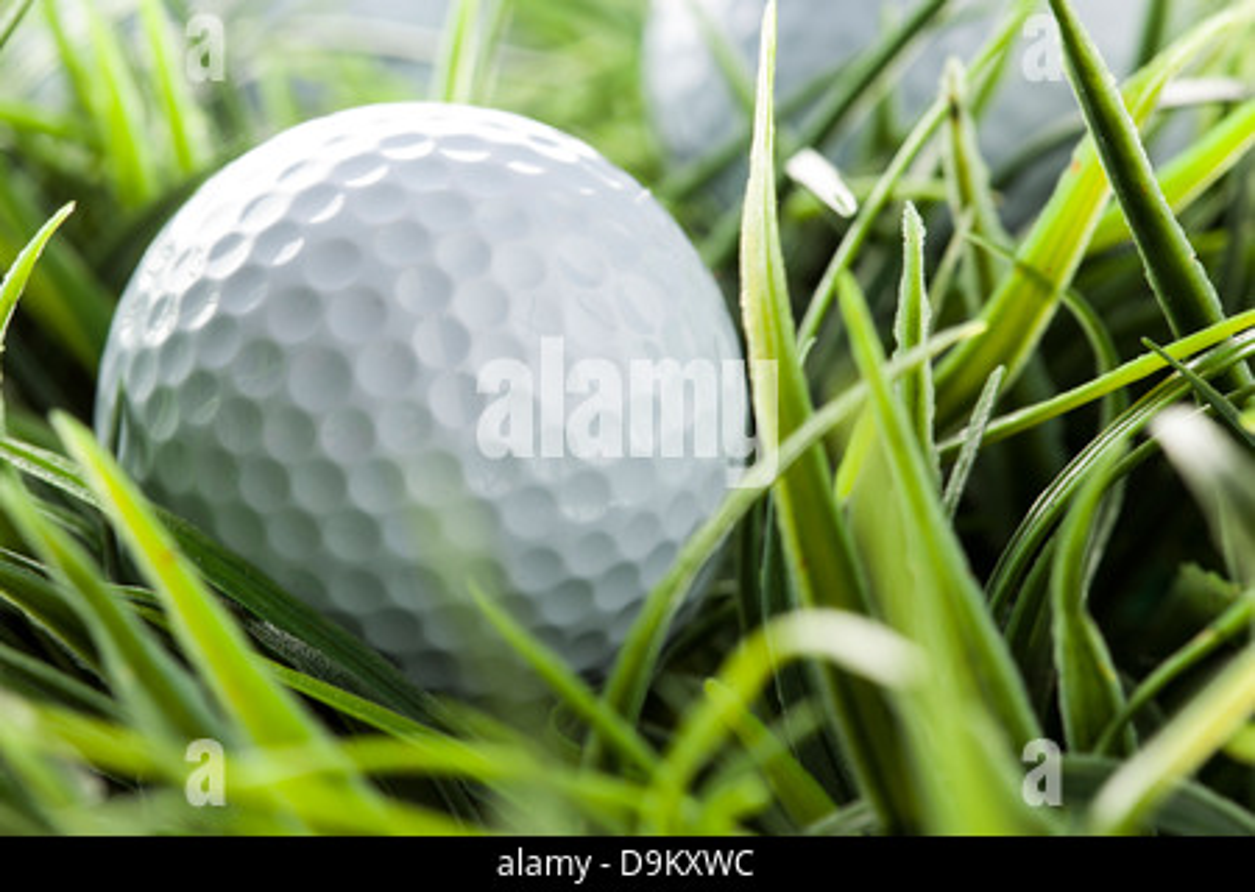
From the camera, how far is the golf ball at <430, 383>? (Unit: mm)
124 mm.
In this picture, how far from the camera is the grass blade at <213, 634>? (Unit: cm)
9.3 cm.
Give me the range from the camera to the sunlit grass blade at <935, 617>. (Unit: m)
0.094 m.
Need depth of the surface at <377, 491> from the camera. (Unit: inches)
4.9 in.
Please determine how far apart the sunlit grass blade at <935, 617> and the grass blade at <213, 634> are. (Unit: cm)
3.7 cm.
